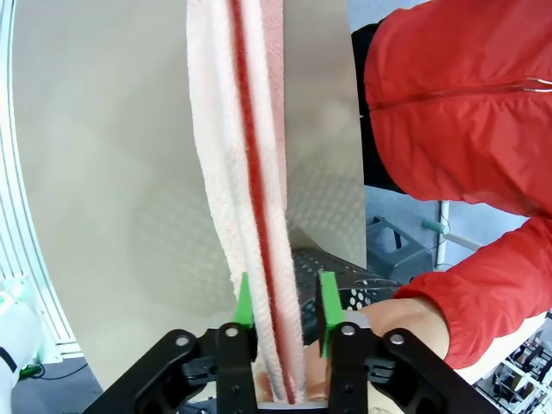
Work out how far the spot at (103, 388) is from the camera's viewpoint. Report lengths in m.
0.506 meters.
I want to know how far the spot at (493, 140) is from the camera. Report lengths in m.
0.328 meters.
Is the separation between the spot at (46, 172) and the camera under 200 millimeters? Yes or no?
No.
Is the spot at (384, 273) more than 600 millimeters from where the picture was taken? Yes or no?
Yes.
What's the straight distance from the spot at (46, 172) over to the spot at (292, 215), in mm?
429 millimeters.
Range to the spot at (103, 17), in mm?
371 millimeters.
